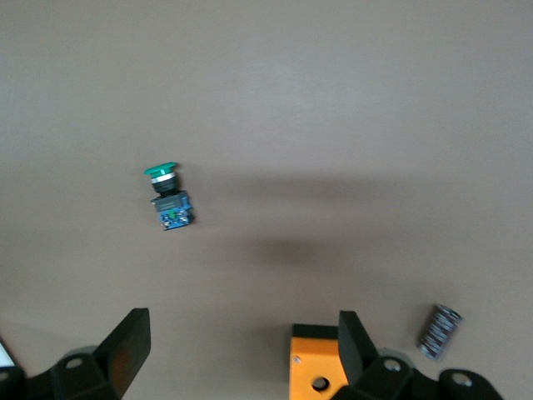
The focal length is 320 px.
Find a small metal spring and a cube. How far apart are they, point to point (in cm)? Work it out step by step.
Small metal spring: at (438, 330), depth ≈ 39.2 cm
Cube: at (319, 367), depth ≈ 37.3 cm
Offset across the image ≈ 15.4 cm
Depth offset = 39.2 - 37.3 = 1.9 cm
Distance = √(offset across the image² + depth offset²) = √(15.4² + 1.9²) = 15.5 cm
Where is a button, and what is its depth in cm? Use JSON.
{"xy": [168, 198], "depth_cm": 38.3}
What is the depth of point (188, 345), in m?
0.454
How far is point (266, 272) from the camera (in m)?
0.421
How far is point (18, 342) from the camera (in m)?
0.481
